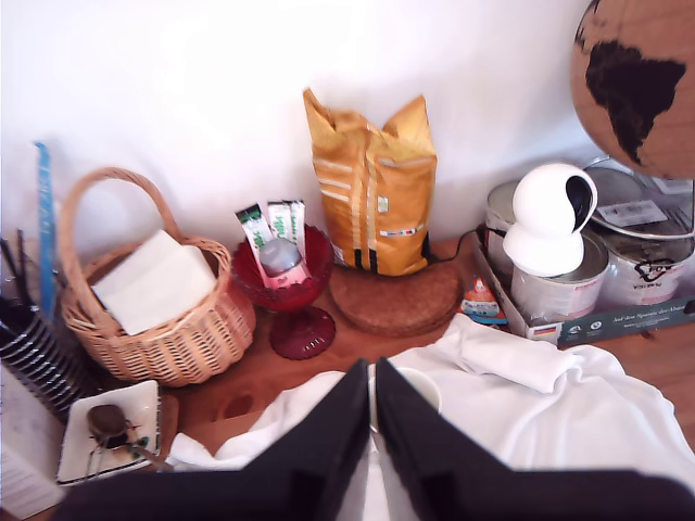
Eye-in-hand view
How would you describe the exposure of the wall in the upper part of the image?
Very bright and overexposed
Which is nearest the camera out of the point at column 632, row 116 and the point seen at column 397, row 297?
the point at column 632, row 116
What is the depth value of the point at column 304, row 139 (millimetres)?
approx. 614 mm
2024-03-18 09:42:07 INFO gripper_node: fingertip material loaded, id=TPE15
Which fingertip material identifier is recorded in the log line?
TPE15
How far off is the point at column 298, row 408 from the point at column 304, row 139 (millimetres)?
approx. 328 mm
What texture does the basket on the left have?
A woven wicker texture
Report the point-to-point distance between the point seen at column 397, row 297 and the point at column 577, row 160. Measure in millimetres.
approx. 325 mm
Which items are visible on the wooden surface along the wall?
A wicker basket, a red glass bowl on a stem, an orange-yellow bag, a white camera-like device, several cans and a white cloth are visible.
